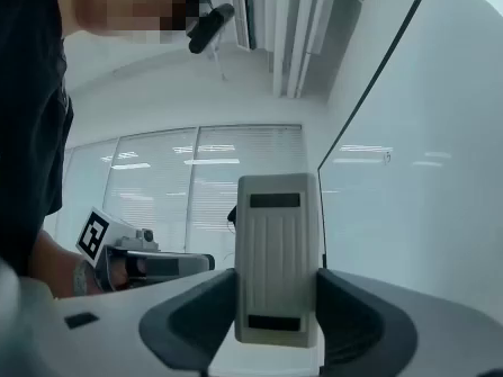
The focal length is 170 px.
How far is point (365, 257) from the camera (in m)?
0.547
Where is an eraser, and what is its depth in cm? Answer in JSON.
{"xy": [277, 253], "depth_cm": 9.3}
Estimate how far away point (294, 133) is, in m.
1.696
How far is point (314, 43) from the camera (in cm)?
122.2
